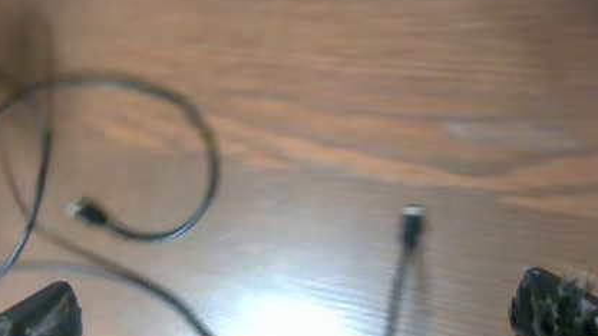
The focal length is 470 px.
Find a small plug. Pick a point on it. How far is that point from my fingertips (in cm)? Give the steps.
Where the fingertips would meet: at (282, 325), depth ≈ 9.5 cm
Small plug: at (413, 211), depth ≈ 32.2 cm
Forward = object depth - fingertip depth = 32.2 - 9.5 = 22.7 cm
Right of the fingertips ≈ 9.0 cm
Down from the fingertips ≈ 0.5 cm
Distance = √(forward² + right² + down²) = √(22.7² + 9.0² + 0.5²) = 24.4 cm
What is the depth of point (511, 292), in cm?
29.9
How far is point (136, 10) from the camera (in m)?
0.409
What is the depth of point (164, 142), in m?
0.388
